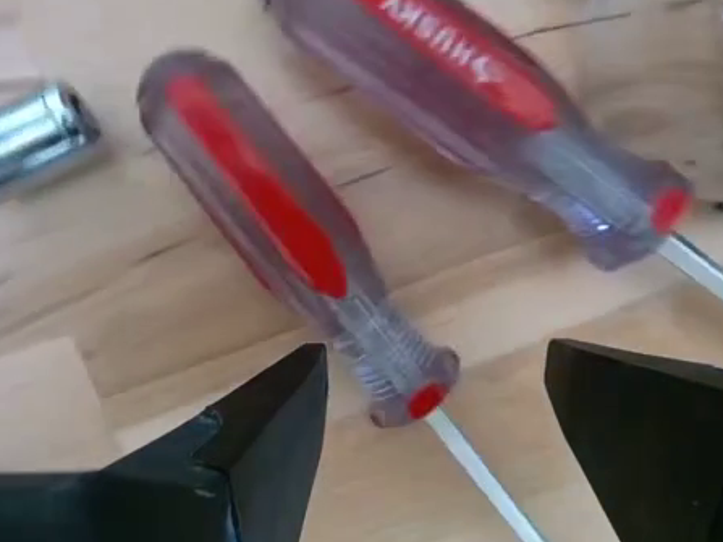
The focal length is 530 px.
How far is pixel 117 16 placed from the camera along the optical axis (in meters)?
0.12

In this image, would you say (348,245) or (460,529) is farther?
(460,529)

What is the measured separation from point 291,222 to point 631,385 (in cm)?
6.8

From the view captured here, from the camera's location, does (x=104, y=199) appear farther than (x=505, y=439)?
No

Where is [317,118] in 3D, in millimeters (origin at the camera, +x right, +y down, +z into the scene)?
(-10, -37, 127)

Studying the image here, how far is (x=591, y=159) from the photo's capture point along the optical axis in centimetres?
11.4

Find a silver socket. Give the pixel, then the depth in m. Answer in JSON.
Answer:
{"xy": [16, 136], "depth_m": 0.106}

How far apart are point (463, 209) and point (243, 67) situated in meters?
0.06

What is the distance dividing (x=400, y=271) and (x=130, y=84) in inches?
3.00

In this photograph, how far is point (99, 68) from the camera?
0.392ft

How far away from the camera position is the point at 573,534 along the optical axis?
0.15 meters

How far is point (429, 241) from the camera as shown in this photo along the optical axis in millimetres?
135

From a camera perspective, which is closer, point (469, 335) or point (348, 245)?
point (348, 245)

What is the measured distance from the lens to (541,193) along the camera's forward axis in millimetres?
119

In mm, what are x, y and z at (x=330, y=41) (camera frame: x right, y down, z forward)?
(-6, -47, 107)

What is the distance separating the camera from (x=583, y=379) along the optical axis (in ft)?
0.28

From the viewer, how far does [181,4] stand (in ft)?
0.40

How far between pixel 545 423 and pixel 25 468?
132 mm
